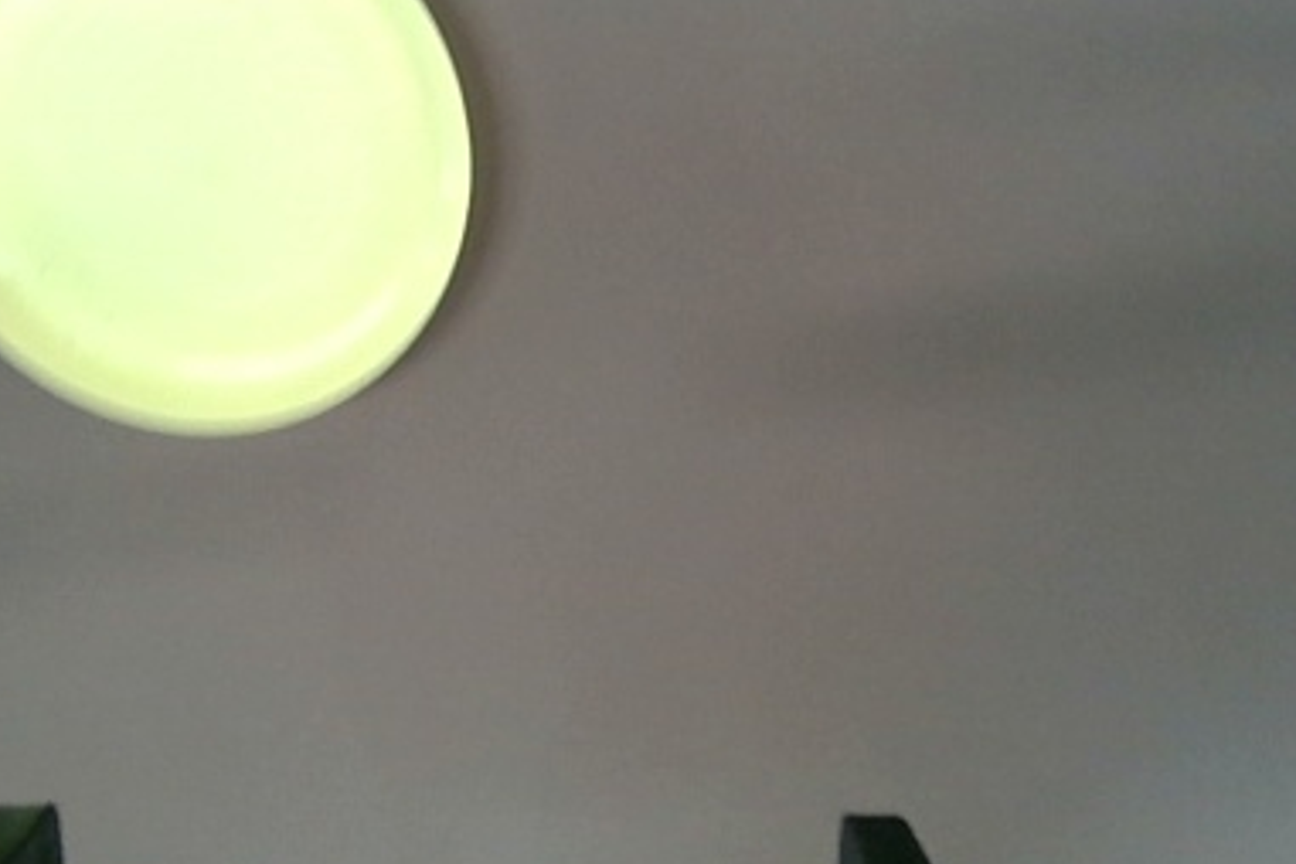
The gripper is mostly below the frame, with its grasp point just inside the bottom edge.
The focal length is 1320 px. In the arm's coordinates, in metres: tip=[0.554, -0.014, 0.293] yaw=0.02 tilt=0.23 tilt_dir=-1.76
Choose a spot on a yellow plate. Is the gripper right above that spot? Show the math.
Yellow plate: at (185, 127)
Going straight down, the gripper lands at: (553, 250)
Offset right in the image ≈ -0.120 m
Offset up in the image ≈ 0.043 m
Image right, in the arm's axes = (cos(yaw), sin(yaw)) = (cos(0.02), sin(0.02)) = (1.000, 0.020)
Image up, in the arm's axes = (-sin(yaw), cos(yaw)) = (-0.020, 1.000)
Move = offset right × image right + offset up × image up = -0.120 × (1.000, 0.020) + 0.043 × (-0.020, 1.000) = (-0.121, 0.041) m
Goal = tip + move = (0.554, -0.014) + (-0.121, 0.041) = (0.433, 0.027) m
Distance to move = √((-0.121)² + 0.041²) = 0.128 m
Lined up (within 0.02 m)? 0.128 ≥ 0.02, so no
